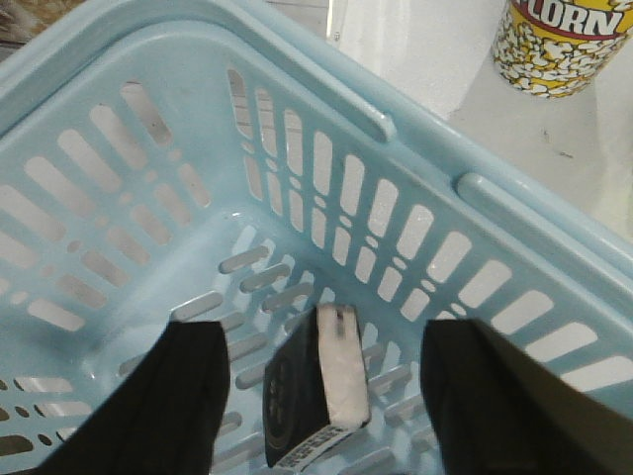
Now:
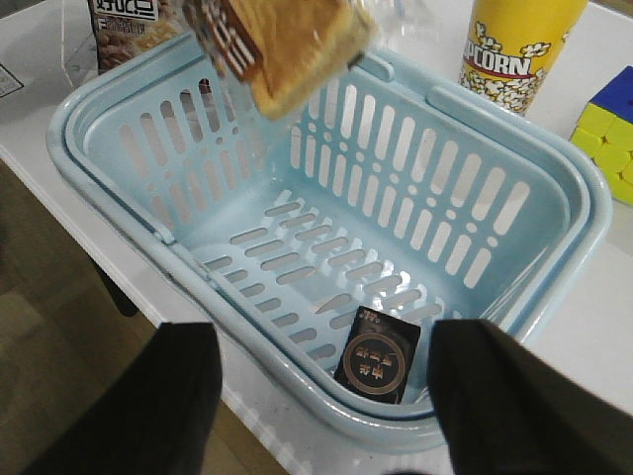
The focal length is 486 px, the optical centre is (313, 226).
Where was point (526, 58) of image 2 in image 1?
[616, 12]
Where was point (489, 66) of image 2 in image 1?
[552, 21]
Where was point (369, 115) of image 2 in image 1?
[356, 180]
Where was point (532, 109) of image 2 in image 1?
[605, 64]
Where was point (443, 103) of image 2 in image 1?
[491, 207]
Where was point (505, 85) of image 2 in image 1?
[576, 49]
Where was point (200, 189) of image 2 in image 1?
[111, 264]
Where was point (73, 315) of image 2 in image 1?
hidden
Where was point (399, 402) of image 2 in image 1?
out of view
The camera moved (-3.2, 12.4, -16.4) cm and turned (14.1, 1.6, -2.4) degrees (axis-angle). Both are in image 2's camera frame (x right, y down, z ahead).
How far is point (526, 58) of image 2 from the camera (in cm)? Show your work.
Match in image 1: (616, 12)
Lens distortion: small
Without the rotation = (616, 12) rotated by (-14.1, -1.6, 2.4) degrees = (583, 157)
Shift in y = 157 - 58 = 99 px
Pixels from centre = 157 - 226 = -69 px
Depth = (focal length * move down - pixels from centre * move ahead) / shift = (486 * 12.4 - (-69) * (-16.4)) / 99 = (6026.4 - 1131.6) / 99 = 4894.8 / 99 = 49.4 cm
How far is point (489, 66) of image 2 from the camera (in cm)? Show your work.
Match in image 1: (552, 21)
Lens distortion: small
Without the rotation = (552, 21) rotated by (-14.1, -1.6, 2.4) degrees = (526, 162)
Shift in y = 162 - 66 = 96 px
Pixels from centre = 162 - 226 = -64 px
Depth = (focal length * move down - pixels from centre * move ahead) / shift = (486 * 12.4 - (-64) * (-16.4)) / 96 = (6026.4 - 1049.6) / 96 = 4976.8 / 96 = 51.8 cm
